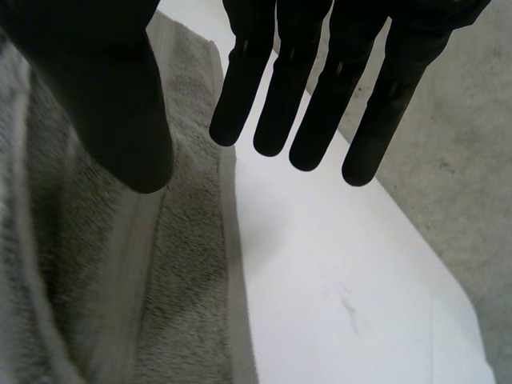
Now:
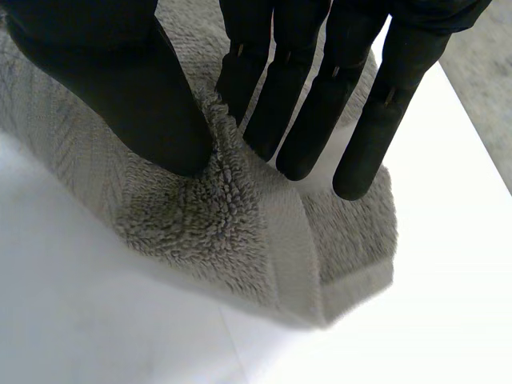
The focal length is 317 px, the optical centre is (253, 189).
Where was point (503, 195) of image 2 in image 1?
[379, 189]
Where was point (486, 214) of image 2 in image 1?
[371, 207]
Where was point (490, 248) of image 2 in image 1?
[380, 233]
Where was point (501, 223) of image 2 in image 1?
[383, 211]
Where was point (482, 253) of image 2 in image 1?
[375, 239]
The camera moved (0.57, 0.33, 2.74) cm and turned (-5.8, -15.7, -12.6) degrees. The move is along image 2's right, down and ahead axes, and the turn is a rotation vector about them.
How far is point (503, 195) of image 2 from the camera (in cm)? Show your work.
Same point in image 1: (379, 189)
Lens distortion: small
Corrected for the turn = (379, 189) rotated by (5.8, 15.7, 12.6) degrees = (495, 197)
Shift in x = 495 − 503 = -8 px, too small to triangulate
Depth ≈ 45.8 cm
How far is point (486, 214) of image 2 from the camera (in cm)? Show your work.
Same point in image 1: (371, 207)
Lens distortion: small
Corrected for the turn = (371, 207) rotated by (5.8, 15.7, 12.6) degrees = (478, 215)
Shift in x = 478 − 486 = -8 px, too small to triangulate
Depth ≈ 39.9 cm
